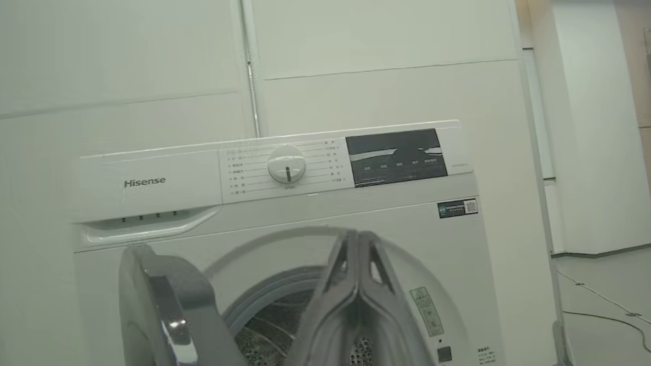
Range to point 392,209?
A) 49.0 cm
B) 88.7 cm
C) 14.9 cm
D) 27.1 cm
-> A
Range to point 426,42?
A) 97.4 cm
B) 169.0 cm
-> A
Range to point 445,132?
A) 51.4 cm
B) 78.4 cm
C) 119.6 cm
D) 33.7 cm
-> A
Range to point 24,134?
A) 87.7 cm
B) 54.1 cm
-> A
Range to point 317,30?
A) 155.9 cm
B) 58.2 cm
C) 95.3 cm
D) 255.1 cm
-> C
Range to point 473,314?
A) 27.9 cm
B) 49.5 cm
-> B
